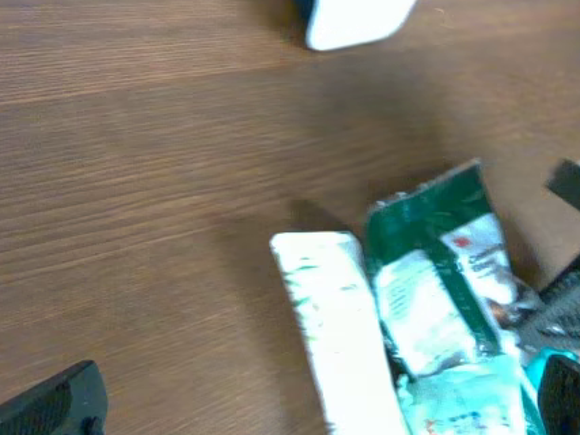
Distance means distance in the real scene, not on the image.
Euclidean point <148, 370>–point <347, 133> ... 211 millimetres
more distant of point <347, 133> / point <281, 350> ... Point <347, 133>
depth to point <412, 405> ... 264 millimetres
